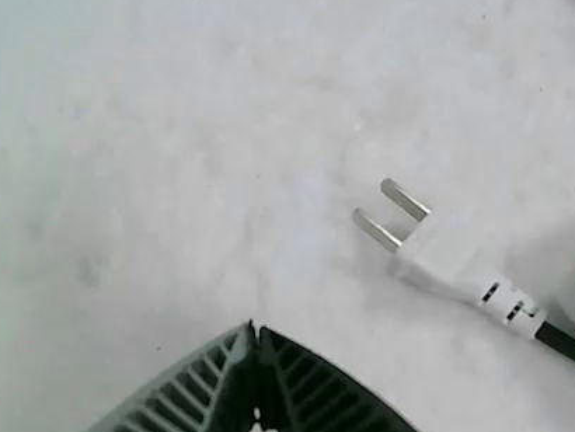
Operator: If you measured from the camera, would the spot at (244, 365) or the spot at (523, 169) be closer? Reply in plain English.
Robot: Looking at the spot at (244, 365) and the spot at (523, 169), what sits nearer the lens is the spot at (244, 365).
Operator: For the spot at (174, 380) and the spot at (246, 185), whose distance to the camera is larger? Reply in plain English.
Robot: Measured from the camera, the farther of the spot at (174, 380) and the spot at (246, 185) is the spot at (246, 185).
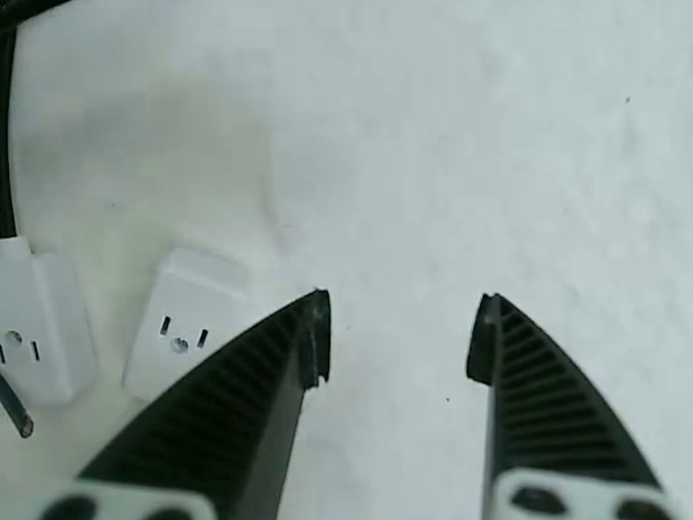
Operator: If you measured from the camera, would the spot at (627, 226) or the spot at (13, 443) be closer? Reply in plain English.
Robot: Looking at the spot at (627, 226) and the spot at (13, 443), what sits nearer the lens is the spot at (627, 226).
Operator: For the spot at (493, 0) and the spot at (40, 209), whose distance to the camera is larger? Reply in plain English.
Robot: Measured from the camera, the farther of the spot at (493, 0) and the spot at (40, 209) is the spot at (40, 209).
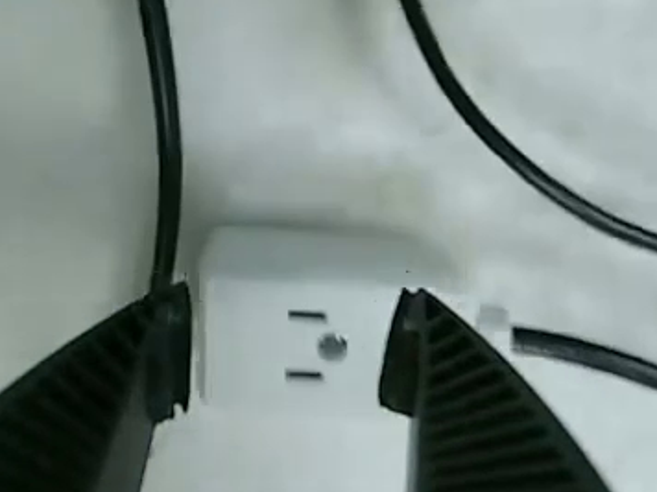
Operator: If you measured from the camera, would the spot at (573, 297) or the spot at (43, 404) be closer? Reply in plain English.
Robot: Looking at the spot at (573, 297) and the spot at (43, 404), what sits nearer the lens is the spot at (43, 404).
